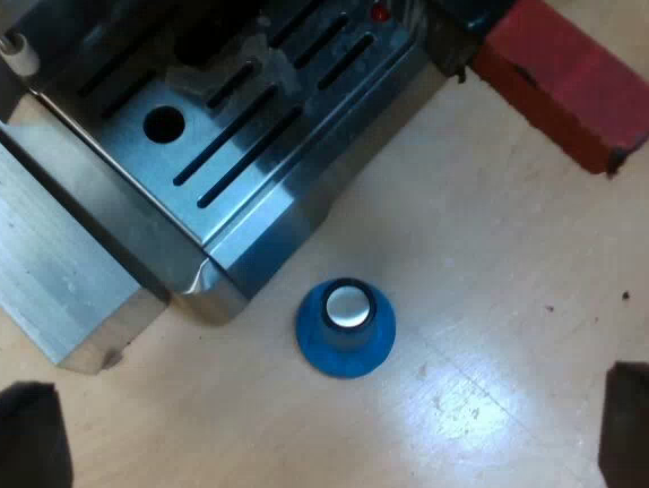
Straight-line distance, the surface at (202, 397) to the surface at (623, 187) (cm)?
24.6 centimeters
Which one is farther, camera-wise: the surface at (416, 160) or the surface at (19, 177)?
The surface at (416, 160)
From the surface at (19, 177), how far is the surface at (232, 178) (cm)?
9.9 centimeters
